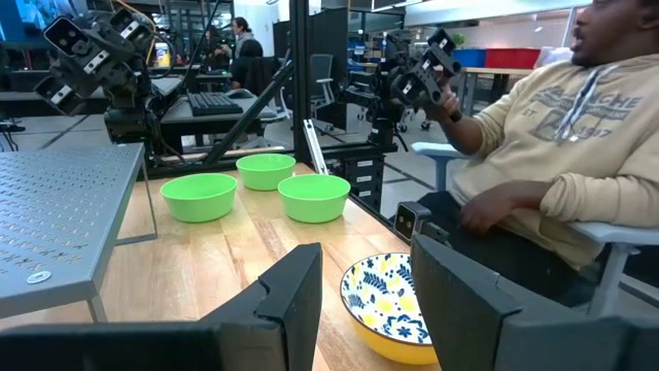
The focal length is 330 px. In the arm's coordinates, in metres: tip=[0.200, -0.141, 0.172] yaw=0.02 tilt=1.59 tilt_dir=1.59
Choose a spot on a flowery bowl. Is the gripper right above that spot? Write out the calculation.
Flowery bowl: pixel (386, 303)
Where the gripper would land: below the picture
Offset right in the picture ≈ 0.050 m
Offset up in the picture ≈ 0.182 m
Picture right, in the arm's axes = (cos(yaw), sin(yaw)) = (cos(0.02), sin(0.02)) = (1.000, 0.020)
Picture up, in the arm's axes = (-sin(yaw), cos(yaw)) = (-0.020, 1.000)
Move = offset right × picture right + offset up × picture up = 0.050 × (1.000, 0.020) + 0.182 × (-0.020, 1.000) = (0.046, 0.183) m
Target = tip + move = (0.200, -0.141) + (0.046, 0.183) = (0.246, 0.042) m
Length of the move = √(0.046² + 0.183²) = 0.189 m
Lined up (within 0.02 m)? 0.189 ≥ 0.02, so no
